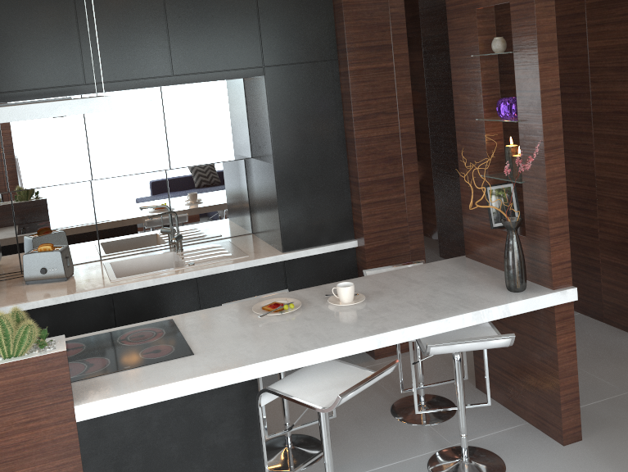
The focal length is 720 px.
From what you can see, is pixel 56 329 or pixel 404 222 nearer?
pixel 56 329

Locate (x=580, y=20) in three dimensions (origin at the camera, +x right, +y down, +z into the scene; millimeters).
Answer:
(1730, -1392, 4601)

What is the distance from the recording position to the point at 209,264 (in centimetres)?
447

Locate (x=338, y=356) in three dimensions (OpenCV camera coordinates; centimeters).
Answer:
(10, 49, 306)

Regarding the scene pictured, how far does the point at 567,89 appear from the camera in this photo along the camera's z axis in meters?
4.86

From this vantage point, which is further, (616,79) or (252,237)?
(252,237)

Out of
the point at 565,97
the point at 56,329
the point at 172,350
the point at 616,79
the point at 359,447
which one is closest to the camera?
the point at 172,350

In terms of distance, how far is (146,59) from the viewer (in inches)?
159

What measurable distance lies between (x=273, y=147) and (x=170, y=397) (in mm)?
1979

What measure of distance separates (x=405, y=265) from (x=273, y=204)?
0.96 metres

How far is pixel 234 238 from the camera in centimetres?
510

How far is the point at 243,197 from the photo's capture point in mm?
5101

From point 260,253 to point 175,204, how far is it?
77 cm

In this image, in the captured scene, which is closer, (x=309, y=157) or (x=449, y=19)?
(x=449, y=19)

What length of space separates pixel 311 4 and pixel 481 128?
1.38 meters

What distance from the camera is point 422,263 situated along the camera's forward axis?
4183 mm

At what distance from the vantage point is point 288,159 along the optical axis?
4460 mm

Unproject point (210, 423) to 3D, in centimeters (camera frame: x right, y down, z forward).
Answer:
(-44, 77, 313)

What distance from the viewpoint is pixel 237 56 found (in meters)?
4.23

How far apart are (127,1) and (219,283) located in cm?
175

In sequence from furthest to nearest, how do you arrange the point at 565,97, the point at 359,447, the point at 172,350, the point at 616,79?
1. the point at 565,97
2. the point at 616,79
3. the point at 359,447
4. the point at 172,350

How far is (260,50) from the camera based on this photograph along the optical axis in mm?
4267

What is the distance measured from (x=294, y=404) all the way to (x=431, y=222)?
3.71m
